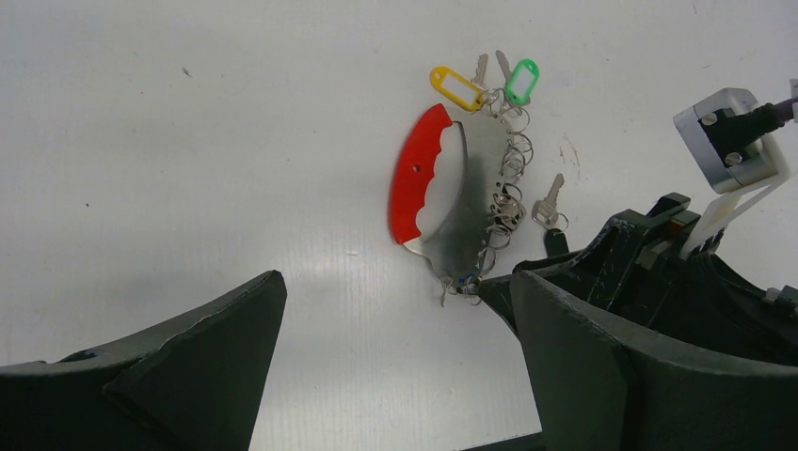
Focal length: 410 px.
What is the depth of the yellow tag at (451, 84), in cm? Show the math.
Real span ≈ 4.9 cm
Edge pixels: (431, 72), (481, 104)
Span in pixels = √((481 - 431)² + (104 - 72)²) = 59 px
Depth = focal length · real span / span in pixels = 410 · 4.9 / 59 = 34.1 cm
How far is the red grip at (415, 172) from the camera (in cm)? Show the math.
Real span ≈ 11.4 cm
Edge pixels: (396, 242), (435, 105)
Span in pixels = √((435 - 396)² + (242 - 105)²) = 142 px
Depth = focal length · real span / span in pixels = 410 · 11.4 / 142 = 32.9 cm
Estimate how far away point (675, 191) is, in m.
0.41
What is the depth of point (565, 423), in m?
0.10
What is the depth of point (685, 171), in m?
0.42
